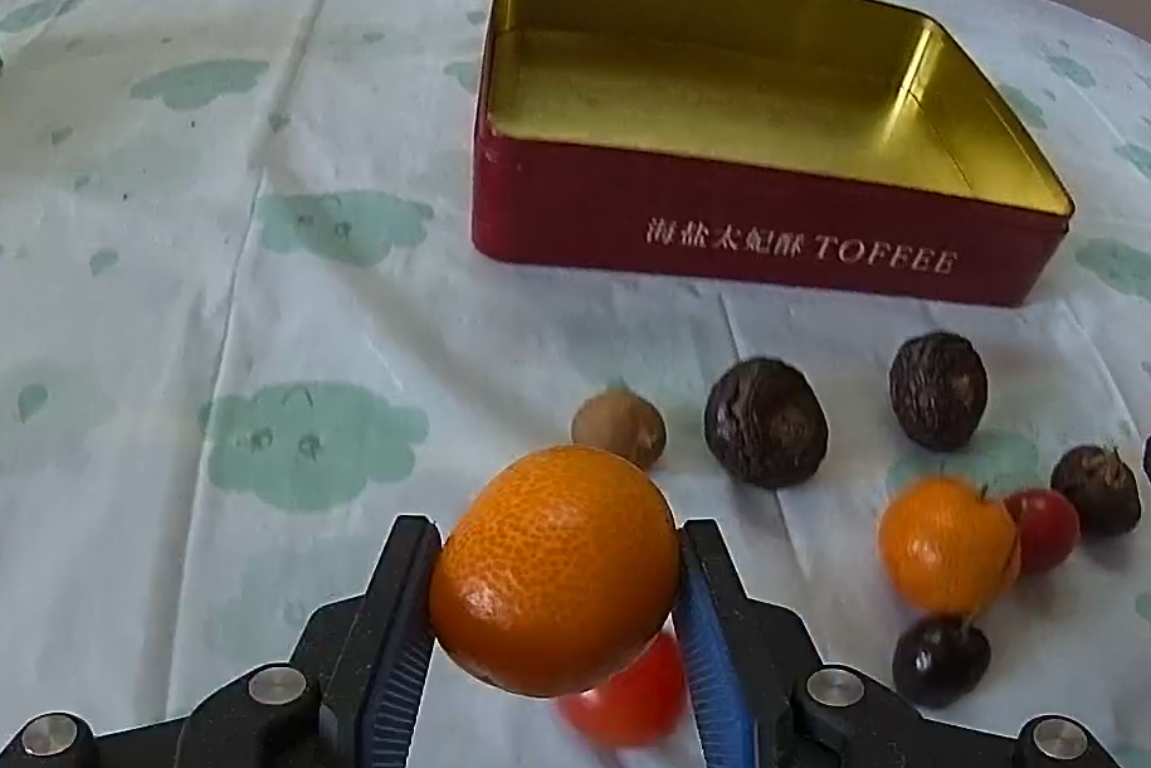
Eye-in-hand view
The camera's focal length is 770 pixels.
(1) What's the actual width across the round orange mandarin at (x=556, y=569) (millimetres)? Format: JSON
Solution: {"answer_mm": 32}
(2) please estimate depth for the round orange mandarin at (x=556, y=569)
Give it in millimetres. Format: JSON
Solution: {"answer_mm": 101}
